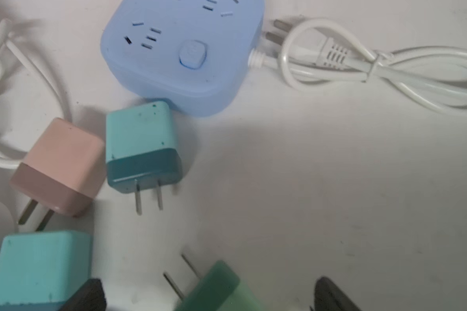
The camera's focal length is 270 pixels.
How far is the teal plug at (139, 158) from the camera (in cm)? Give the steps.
Actual size ≈ 4.1 cm
Opposite edges: (106, 165), (177, 152)
Size in the image = √((177 − 106)² + (165 − 152)²) = 72 px
Distance from the camera = focal length × actual size / size in the image = 270 × 4.1 / 72 = 15.4 cm
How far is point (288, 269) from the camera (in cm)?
15.0
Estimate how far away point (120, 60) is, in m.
0.172
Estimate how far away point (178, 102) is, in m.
0.172
